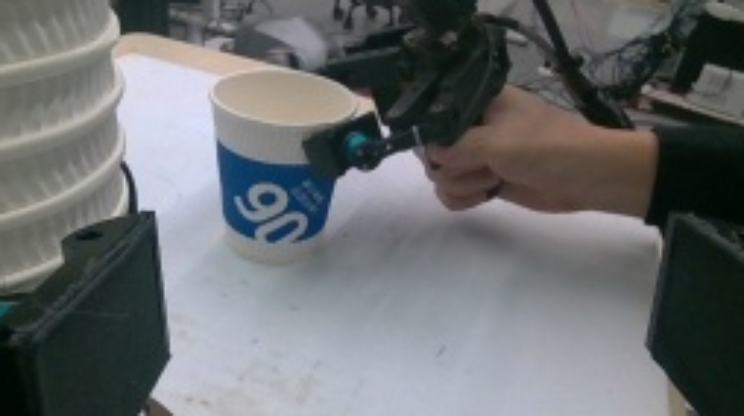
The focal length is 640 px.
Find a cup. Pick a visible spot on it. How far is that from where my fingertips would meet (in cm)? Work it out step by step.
Where the fingertips would meet: at (410, 275), depth ≈ 11.2 cm
Cup: at (276, 104), depth ≈ 36.7 cm
Forward = object depth - fingertip depth = 36.7 - 11.2 = 25.5 cm
Right of the fingertips ≈ -5.3 cm
Down from the fingertips ≈ -8.4 cm
Straight-line distance = √(forward² + right² + down²) = √(25.5² + (-5.3)² + (-8.4)²) = 27.4 cm
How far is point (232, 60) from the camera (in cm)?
68.6
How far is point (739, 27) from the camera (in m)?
2.320
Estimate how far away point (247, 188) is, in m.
0.340
